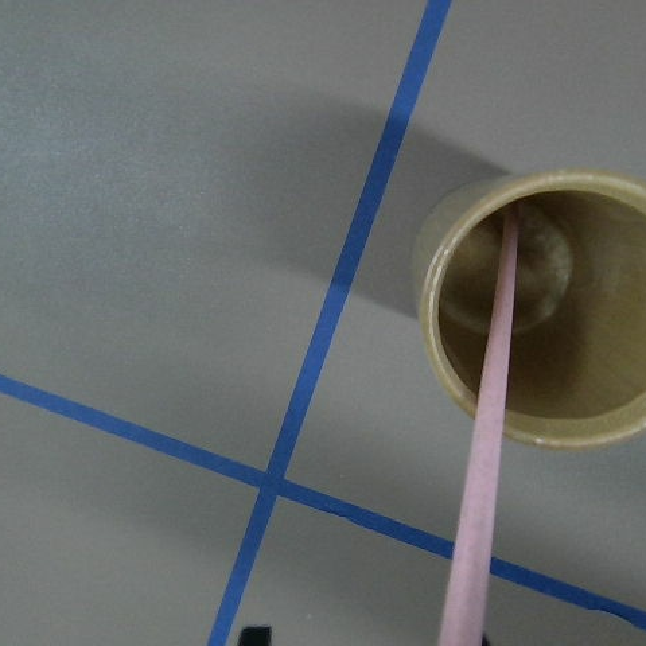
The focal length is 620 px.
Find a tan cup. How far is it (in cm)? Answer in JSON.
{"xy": [618, 295], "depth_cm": 23.1}
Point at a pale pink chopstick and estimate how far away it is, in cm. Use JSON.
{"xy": [471, 595], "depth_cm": 12.6}
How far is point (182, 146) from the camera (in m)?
0.304
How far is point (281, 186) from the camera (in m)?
0.303
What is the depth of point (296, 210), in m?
0.304
